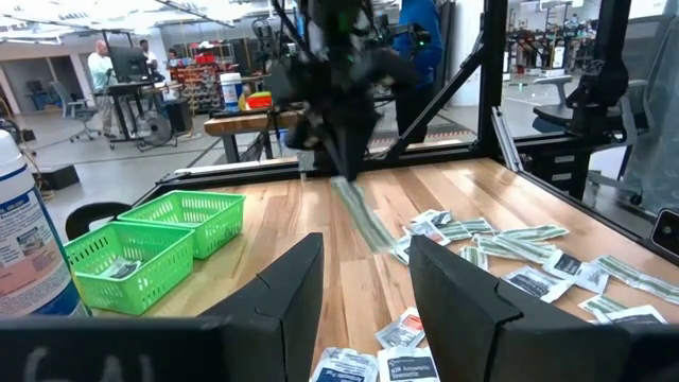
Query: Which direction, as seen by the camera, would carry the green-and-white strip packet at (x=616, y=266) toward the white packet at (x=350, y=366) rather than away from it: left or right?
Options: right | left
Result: left
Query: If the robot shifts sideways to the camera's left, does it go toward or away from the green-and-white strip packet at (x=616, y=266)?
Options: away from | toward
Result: away from
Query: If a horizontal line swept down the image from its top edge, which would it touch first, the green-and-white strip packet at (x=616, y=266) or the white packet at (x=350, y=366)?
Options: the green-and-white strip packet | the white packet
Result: the green-and-white strip packet
